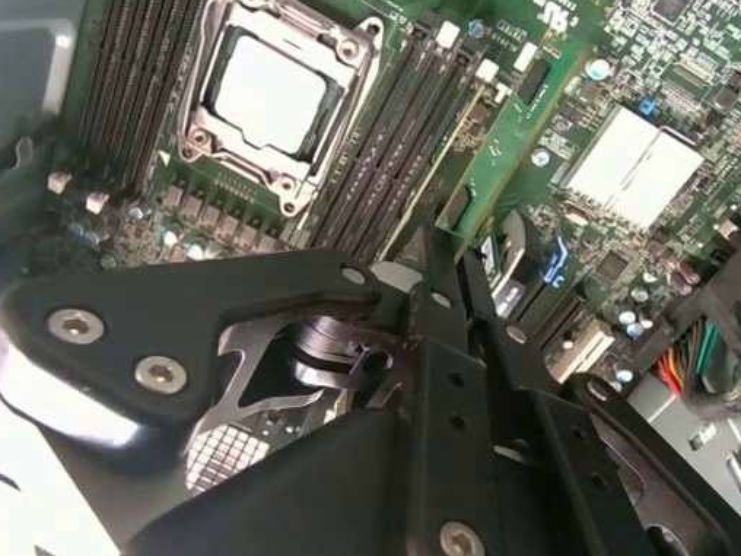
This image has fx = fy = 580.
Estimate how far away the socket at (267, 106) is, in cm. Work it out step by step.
True size ≈ 8.4 cm
Endpoints: (241, 175), (306, 5)
Apparent size = √((306 − 241)² + (175 − 5)²) = 182 px
Depth = focal length × true size ÷ apparent size = 580 × 8.4 ÷ 182 = 26.8 cm
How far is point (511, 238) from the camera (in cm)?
23.8
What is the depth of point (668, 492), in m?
0.103
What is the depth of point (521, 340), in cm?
13.2
